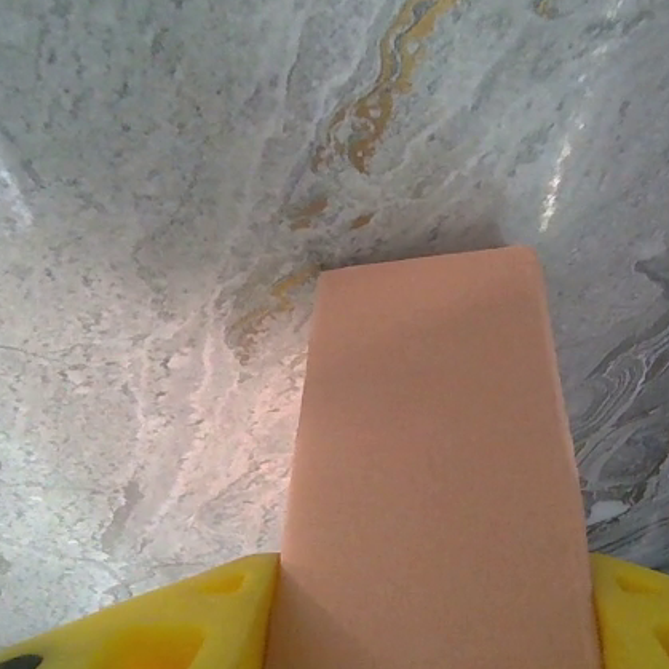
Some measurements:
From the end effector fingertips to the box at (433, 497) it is 18mm.
